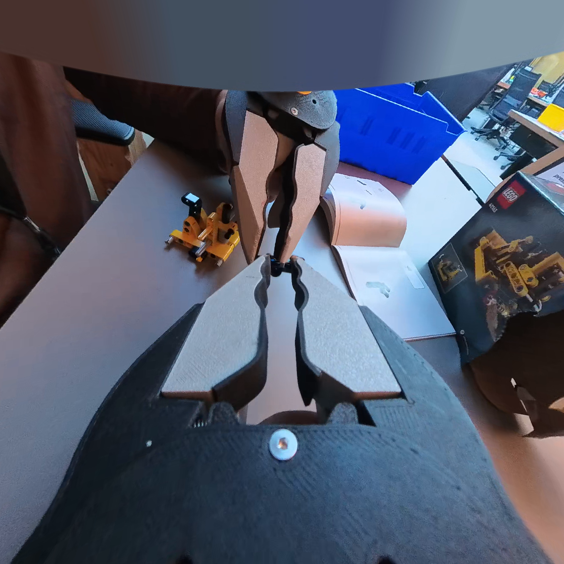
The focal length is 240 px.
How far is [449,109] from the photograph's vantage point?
3.908 feet

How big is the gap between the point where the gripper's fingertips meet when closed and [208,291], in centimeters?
7.9

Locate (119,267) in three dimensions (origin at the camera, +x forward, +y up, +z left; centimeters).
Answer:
(19.0, 1.1, 13.1)

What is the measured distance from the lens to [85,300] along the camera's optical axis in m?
0.168

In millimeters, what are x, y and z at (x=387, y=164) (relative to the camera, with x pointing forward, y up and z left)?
(414, 206, -185)

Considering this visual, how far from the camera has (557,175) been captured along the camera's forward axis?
0.265 metres

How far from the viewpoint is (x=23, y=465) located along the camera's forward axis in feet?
0.376

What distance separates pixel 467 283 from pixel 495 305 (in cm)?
3.9

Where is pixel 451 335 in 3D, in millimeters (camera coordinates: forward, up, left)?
(240, -55, -172)

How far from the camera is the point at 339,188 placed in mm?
285

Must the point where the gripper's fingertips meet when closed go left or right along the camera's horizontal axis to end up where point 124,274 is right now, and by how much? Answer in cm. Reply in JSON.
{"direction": "left", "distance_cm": 12.5}

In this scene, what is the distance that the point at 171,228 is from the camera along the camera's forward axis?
0.228 meters

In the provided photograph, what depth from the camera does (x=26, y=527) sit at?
0.342 feet

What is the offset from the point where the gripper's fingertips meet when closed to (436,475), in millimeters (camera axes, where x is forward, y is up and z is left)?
(-107, -51, -30)

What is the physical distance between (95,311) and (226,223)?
11.6cm

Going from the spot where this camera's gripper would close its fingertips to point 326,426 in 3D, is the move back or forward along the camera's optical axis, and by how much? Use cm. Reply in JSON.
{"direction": "back", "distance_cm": 10.0}

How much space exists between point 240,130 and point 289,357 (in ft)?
0.533

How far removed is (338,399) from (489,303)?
0.224m

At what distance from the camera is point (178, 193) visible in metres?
0.261

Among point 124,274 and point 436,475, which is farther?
point 124,274

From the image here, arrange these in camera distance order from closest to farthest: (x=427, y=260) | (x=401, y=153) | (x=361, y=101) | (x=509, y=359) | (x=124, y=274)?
1. (x=124, y=274)
2. (x=509, y=359)
3. (x=427, y=260)
4. (x=361, y=101)
5. (x=401, y=153)

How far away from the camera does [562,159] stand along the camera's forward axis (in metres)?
0.268

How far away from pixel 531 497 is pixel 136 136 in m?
1.280

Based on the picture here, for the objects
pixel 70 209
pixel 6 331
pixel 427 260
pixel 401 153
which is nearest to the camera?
pixel 6 331

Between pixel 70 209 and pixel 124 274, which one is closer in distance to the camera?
pixel 124 274

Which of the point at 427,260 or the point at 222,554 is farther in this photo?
the point at 427,260

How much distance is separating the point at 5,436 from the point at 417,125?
0.523m
